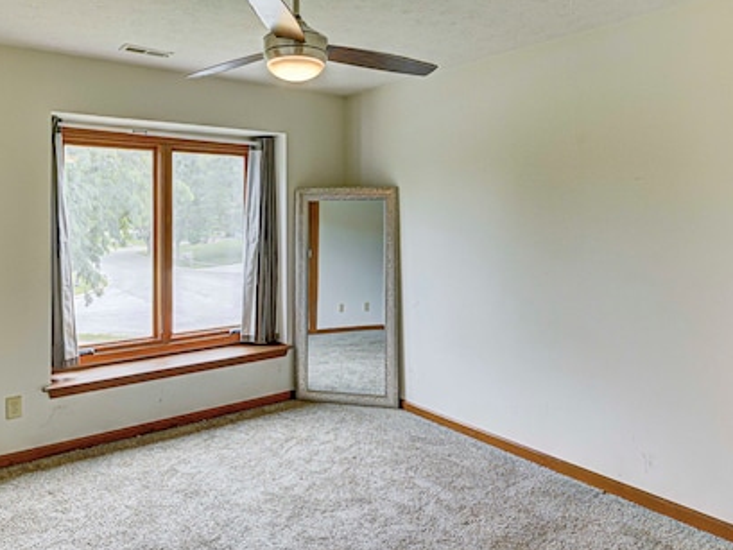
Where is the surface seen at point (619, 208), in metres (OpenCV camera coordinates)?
(1.26, -0.34, 3.12)

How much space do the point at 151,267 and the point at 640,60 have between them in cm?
324

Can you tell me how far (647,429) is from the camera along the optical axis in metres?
3.09

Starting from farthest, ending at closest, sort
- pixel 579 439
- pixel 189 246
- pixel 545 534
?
pixel 189 246, pixel 579 439, pixel 545 534

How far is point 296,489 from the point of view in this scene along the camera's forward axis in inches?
121

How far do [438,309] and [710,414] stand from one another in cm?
169

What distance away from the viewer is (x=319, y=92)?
4.56 meters

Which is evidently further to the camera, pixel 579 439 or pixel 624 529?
pixel 579 439

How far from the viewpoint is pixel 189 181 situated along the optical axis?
4.25 meters

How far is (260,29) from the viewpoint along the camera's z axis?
119 inches

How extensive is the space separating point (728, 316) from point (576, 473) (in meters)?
1.16

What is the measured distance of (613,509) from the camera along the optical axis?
303 cm

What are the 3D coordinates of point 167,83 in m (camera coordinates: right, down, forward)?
(-1.33, -1.28, 3.76)

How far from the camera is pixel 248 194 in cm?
449

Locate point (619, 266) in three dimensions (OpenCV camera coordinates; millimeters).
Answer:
(1264, -51, 3142)

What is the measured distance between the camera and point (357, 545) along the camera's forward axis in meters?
2.58

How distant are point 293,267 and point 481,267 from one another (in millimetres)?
1478

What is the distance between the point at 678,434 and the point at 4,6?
3.71 m

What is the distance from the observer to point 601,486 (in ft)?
10.6

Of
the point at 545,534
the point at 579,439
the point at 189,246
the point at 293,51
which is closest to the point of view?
the point at 293,51

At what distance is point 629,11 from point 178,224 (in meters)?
3.07

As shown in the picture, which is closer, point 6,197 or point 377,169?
point 6,197
